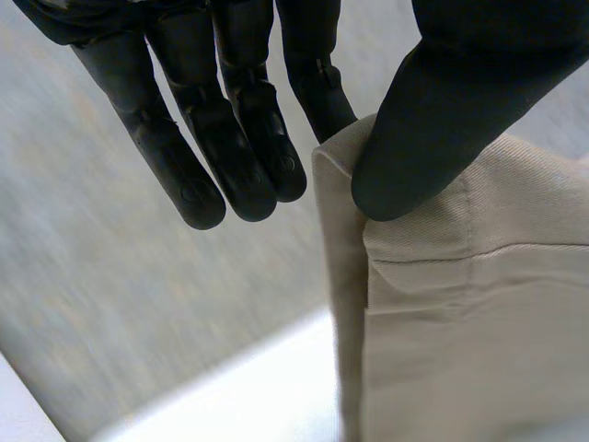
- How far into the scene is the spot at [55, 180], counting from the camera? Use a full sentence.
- The spot at [55, 180] lies at roughly 51.3 cm from the camera.
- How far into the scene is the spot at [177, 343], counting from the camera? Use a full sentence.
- The spot at [177, 343] lies at roughly 57.7 cm from the camera.
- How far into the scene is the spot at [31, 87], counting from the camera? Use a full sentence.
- The spot at [31, 87] lies at roughly 49.1 cm from the camera.
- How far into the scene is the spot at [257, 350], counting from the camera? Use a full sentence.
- The spot at [257, 350] lies at roughly 60.1 cm from the camera.
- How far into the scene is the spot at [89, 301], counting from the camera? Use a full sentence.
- The spot at [89, 301] lies at roughly 54.1 cm from the camera.
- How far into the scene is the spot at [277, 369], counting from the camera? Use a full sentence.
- The spot at [277, 369] lies at roughly 52.9 cm from the camera.
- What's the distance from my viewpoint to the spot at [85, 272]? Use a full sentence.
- Measured from the camera, the spot at [85, 272] is 53.5 cm away.
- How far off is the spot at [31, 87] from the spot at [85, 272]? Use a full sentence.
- A string stretched from the spot at [85, 272] to the spot at [31, 87] would measure 26.7 cm.
